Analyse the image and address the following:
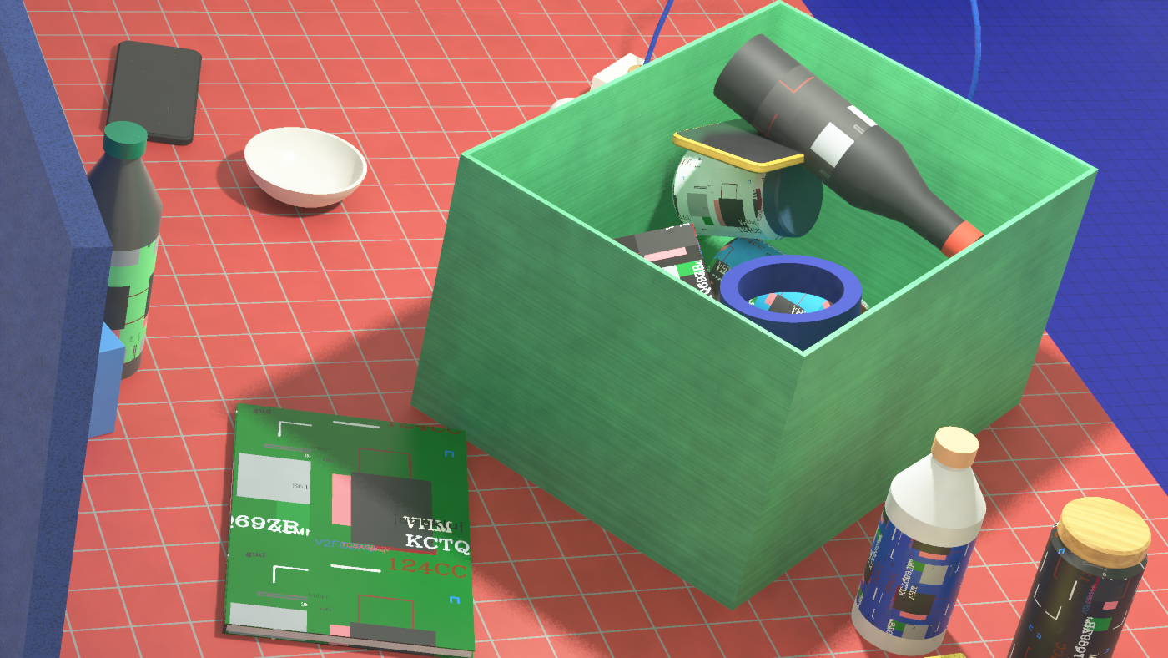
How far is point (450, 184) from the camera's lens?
2.56 meters

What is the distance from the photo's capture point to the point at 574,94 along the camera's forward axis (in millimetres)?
2725

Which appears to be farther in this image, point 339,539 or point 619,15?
point 619,15

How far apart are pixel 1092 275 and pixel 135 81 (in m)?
2.14

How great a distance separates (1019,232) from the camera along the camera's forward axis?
226.7cm

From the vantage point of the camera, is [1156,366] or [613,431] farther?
[1156,366]

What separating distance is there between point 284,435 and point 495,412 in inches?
6.00

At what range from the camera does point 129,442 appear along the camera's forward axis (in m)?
2.20

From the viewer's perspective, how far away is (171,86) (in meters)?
2.59

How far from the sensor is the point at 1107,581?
81.82 inches

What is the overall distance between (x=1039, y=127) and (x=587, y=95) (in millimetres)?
2566

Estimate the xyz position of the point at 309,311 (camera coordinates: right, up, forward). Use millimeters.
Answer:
(-210, 14, 2373)

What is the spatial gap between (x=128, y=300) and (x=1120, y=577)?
0.72 metres

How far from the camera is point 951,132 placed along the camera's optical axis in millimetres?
2403

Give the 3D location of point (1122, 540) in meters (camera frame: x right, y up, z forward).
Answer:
(0.361, -0.142, 2.081)

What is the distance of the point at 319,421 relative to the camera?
88.39 inches

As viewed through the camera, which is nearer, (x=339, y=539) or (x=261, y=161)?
(x=339, y=539)
